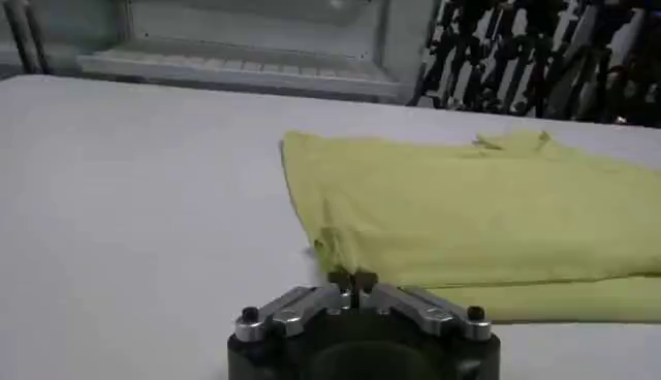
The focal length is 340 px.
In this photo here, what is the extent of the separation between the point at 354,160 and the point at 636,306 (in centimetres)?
26.5

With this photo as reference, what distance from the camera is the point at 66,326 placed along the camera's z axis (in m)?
0.172

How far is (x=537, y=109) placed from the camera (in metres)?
1.357

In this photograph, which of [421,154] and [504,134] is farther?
[504,134]

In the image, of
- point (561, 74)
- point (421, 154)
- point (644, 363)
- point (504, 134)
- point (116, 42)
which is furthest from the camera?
point (561, 74)

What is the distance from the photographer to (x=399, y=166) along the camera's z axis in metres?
0.384

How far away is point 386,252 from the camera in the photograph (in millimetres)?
237

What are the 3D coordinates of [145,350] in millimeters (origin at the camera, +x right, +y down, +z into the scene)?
(-92, 77, 166)

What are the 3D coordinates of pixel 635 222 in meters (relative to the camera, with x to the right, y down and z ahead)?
(0.293, 0.027, 0.325)

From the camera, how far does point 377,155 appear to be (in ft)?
1.321

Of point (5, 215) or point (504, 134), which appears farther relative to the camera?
point (504, 134)

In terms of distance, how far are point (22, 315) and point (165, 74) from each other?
0.907 metres

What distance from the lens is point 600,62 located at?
4.018 ft

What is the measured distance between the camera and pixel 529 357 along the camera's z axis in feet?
0.625

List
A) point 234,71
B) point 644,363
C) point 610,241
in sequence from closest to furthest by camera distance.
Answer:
point 644,363 → point 610,241 → point 234,71

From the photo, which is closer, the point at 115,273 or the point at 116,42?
the point at 115,273

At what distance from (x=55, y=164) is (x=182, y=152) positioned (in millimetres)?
107

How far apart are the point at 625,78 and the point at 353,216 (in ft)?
5.112

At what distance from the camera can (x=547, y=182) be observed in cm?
37.7

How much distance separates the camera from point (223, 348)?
6.80 inches

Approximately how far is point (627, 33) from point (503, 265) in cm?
149.6

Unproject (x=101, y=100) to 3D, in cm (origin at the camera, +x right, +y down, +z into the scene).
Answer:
(-31.3, -12.7, 46.0)

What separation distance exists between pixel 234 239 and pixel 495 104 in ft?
4.044
